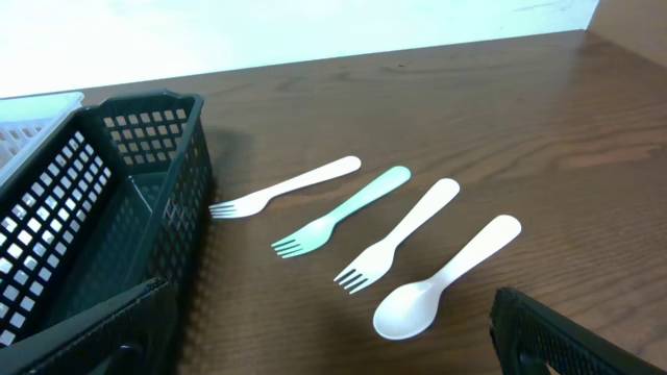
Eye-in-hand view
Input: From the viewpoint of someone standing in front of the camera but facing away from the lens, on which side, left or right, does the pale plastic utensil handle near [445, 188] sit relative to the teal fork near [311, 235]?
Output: right
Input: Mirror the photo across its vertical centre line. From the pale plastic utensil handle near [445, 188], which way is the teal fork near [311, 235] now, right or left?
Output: right
